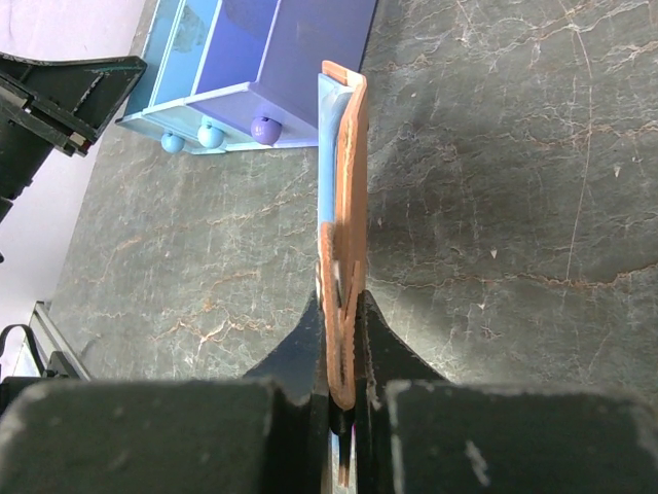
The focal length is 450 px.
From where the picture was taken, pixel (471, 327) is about 19 cm away.
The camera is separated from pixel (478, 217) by 20 cm.
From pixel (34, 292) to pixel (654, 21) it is 87 cm.
